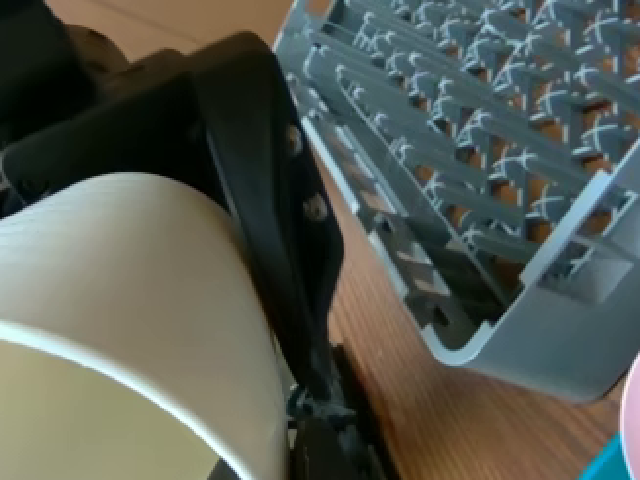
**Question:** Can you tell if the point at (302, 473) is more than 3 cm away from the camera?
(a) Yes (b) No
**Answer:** a

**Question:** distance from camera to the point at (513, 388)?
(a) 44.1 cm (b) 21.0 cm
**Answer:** a

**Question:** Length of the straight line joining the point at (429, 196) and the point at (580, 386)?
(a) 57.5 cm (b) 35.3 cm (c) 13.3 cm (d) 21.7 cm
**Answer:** d

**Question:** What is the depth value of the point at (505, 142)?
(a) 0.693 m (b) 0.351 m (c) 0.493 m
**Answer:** c

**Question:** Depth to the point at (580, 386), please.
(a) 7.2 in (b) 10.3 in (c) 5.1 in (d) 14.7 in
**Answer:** d

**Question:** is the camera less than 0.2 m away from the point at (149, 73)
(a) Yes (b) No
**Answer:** a

